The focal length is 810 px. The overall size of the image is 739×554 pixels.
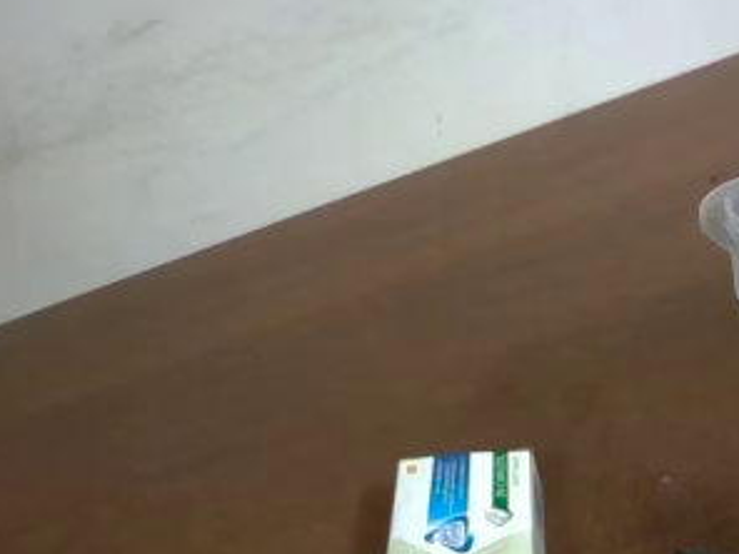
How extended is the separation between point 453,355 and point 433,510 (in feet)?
0.430

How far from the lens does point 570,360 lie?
1.283 ft

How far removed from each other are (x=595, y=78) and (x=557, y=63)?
3.3cm

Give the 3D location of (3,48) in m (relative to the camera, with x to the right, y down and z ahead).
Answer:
(-0.252, -0.158, 0.538)

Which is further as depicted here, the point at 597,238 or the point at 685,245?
the point at 597,238

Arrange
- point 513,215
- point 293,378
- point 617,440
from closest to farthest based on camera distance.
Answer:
point 617,440 → point 293,378 → point 513,215

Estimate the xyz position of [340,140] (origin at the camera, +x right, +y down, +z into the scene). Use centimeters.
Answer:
(-2.3, -10.1, 61.3)

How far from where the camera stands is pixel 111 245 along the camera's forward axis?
609 mm

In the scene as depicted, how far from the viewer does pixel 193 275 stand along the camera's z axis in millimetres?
588

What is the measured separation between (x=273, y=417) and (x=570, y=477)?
15.4 centimetres

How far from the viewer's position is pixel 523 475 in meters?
0.302

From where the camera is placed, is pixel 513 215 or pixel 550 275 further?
pixel 513 215

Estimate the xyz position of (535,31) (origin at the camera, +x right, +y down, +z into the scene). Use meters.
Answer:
(0.117, -0.177, 0.611)

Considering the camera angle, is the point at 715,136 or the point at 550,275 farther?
the point at 715,136

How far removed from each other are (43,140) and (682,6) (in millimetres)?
474

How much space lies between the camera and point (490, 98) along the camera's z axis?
625 millimetres

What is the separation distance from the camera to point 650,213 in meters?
0.486

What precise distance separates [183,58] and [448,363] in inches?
11.89

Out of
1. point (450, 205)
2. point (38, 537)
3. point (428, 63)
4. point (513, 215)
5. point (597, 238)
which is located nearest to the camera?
point (38, 537)

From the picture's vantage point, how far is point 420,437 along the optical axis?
0.371m

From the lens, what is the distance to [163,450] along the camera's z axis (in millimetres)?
415

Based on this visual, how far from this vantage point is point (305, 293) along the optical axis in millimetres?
517

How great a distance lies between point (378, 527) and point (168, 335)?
0.790 feet
